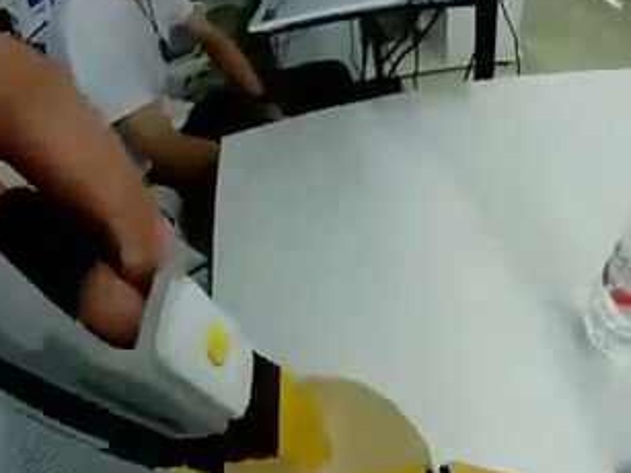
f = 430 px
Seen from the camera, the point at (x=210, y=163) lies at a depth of 76 centimeters.
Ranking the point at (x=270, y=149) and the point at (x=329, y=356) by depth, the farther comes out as the point at (x=270, y=149).
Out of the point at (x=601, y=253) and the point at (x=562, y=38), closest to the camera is the point at (x=601, y=253).
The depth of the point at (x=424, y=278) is 36 centimeters.
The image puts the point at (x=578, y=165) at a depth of 42 centimeters.
